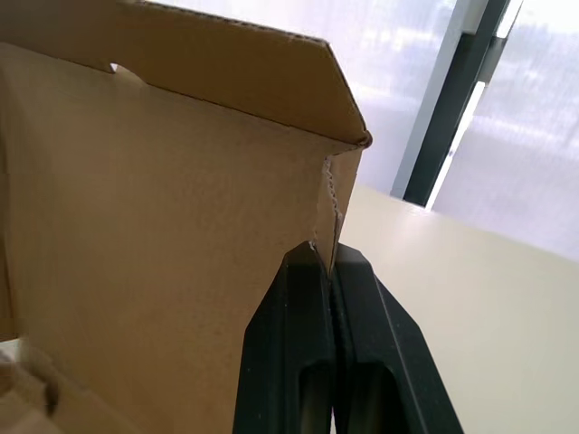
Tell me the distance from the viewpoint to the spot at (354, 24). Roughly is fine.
Looks like 27 in.
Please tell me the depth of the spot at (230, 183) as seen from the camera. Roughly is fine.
I'd say 5 in.
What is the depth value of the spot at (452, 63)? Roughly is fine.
The spot at (452, 63) sits about 26 in away.
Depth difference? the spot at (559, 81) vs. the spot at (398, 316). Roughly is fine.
My estimate is 21 in.
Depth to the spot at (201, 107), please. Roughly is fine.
Roughly 5 in from the viewpoint.
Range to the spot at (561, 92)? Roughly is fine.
24 in.
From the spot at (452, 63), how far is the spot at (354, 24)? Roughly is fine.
Somewhere around 8 in.
